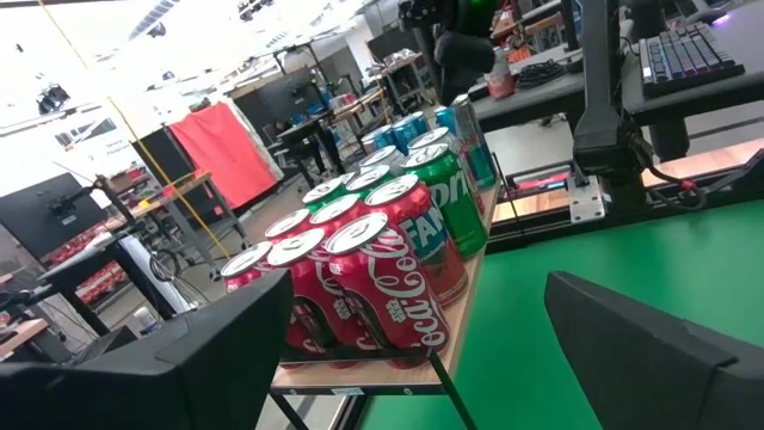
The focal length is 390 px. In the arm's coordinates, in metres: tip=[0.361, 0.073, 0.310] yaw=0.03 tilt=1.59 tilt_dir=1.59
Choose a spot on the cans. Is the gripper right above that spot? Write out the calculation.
Cans: at (382, 263)
Going straight down, the gripper lands: below the picture
Error right in the picture: about -0.039 m
Error up in the picture: about 0.155 m
Picture right, in the arm's axes = (cos(yaw), sin(yaw)) = (cos(0.03), sin(0.03)) = (1.000, 0.030)
Picture up, in the arm's axes = (-sin(yaw), cos(yaw)) = (-0.030, 1.000)
Move = error right * picture right + error up * picture up = -0.039 * (1.000, 0.030) + 0.155 * (-0.030, 1.000) = (-0.044, 0.154) m
Target = tip + move = (0.361, 0.073) + (-0.044, 0.154) = (0.317, 0.227) m
Length of the move = sqrt((-0.044)^2 + 0.154^2) = 0.160 m
Lined up (within 0.02 m)? 0.160 >= 0.02, so no
